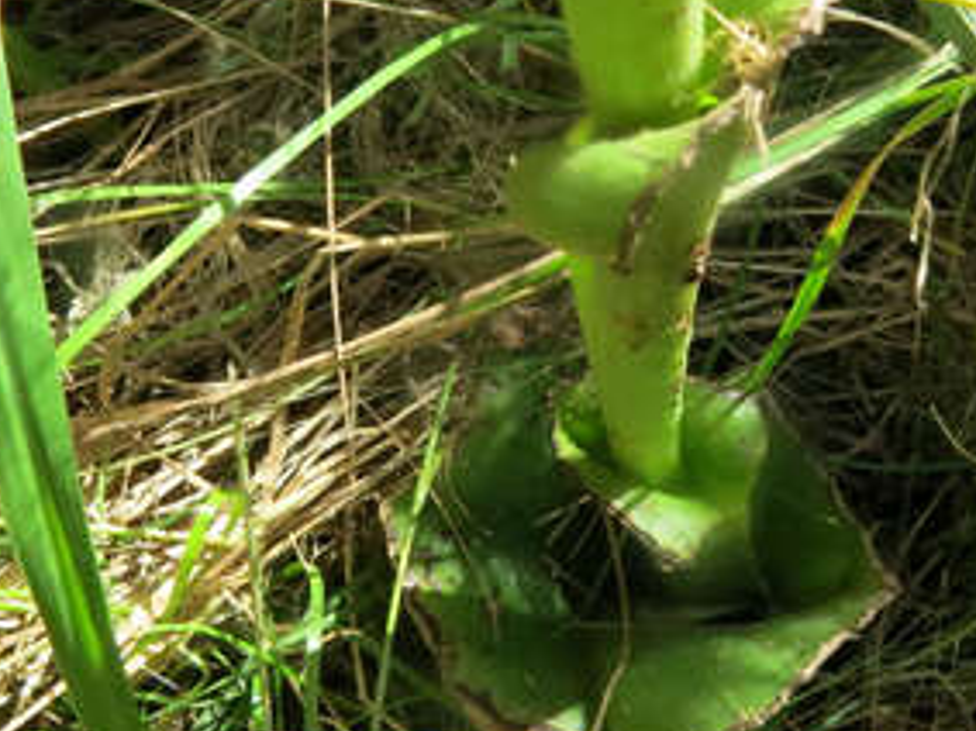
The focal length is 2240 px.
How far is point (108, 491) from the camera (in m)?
0.479
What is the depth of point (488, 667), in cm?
41.6
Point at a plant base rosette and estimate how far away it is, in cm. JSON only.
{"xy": [688, 591], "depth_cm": 42.2}
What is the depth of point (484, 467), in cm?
43.2
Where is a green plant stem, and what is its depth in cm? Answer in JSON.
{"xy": [653, 301], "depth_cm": 34.5}
